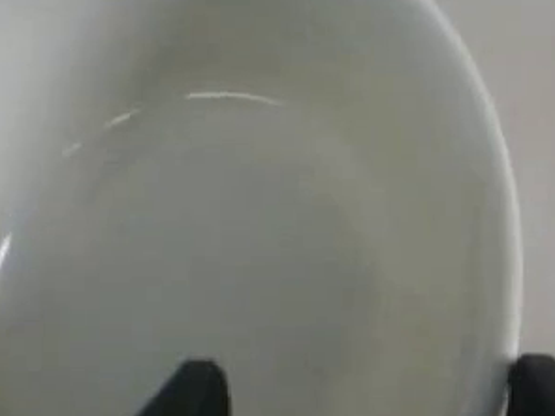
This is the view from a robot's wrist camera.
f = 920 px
Question: Point (8, 386) and point (25, 12): distance? (Unit: centimetres) Tell me briefly.
Answer: roughly 6.8cm

Question: I'm trying to tell which is farther from the camera, point (179, 384) or point (21, 381). Tell me briefly.
Answer: Point (21, 381) is deeper.

Question: Along the viewing direction, how far away is point (309, 322)? (Unit: centimetres) Tell me briefly.
Answer: 17.0cm, roughly.

